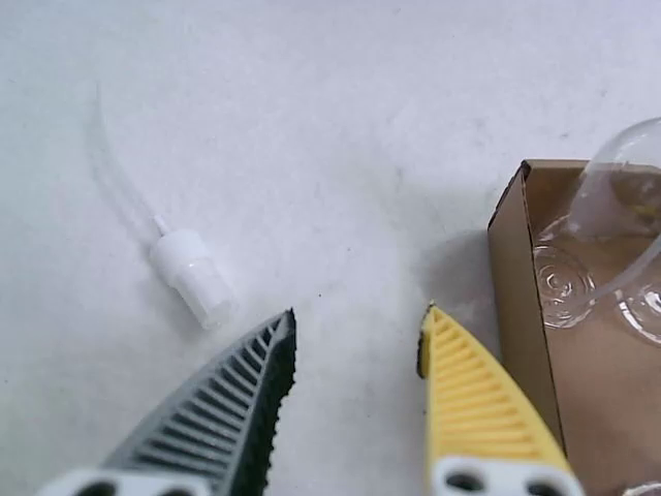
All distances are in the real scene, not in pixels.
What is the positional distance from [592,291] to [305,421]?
13.5 centimetres

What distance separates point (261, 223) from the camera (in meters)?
0.215

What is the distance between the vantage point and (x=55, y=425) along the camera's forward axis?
0.584 feet

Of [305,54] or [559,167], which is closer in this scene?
[559,167]

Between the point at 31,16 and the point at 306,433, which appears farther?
the point at 31,16

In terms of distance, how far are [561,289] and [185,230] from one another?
0.167m

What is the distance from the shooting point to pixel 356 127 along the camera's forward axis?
23.7cm

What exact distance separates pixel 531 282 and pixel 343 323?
0.250ft

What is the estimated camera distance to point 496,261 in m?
0.200

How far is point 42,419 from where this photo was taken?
17.9 cm

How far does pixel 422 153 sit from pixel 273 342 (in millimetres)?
149

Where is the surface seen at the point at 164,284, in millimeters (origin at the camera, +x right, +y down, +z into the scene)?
(-68, 18, 203)

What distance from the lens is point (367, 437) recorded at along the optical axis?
7.13 inches

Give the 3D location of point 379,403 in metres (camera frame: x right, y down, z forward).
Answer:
(0.023, 0.063, 0.186)

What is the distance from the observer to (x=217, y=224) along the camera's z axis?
8.45 inches

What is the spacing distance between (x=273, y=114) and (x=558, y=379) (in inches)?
6.93

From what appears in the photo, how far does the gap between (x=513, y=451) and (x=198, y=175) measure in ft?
0.592

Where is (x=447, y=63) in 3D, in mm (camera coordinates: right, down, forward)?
(68, -97, 253)

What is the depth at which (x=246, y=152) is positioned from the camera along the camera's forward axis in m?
0.229

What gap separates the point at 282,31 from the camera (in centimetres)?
25.4

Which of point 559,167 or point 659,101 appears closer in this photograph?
point 559,167
